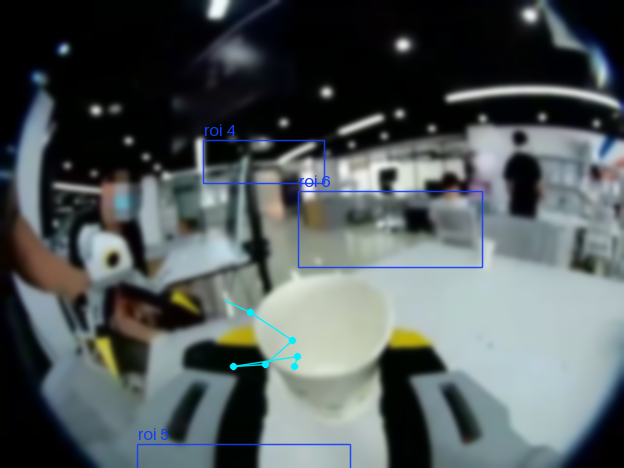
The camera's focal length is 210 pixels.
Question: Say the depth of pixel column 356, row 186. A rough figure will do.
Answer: It's 5.6m away.

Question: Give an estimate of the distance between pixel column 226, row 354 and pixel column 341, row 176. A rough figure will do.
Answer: Estimated: 5.8m.

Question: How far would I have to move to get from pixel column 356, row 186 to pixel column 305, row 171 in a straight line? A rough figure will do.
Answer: Close to 1.5m.

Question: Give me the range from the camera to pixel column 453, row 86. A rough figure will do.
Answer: It's 2.2m away.

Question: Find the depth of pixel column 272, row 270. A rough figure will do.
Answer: 3.0m.

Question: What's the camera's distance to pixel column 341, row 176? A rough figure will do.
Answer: It's 5.6m away.

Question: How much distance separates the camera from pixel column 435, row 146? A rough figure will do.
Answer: Around 4.6m.

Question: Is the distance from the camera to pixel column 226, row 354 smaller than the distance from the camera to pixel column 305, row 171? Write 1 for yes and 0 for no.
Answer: 1

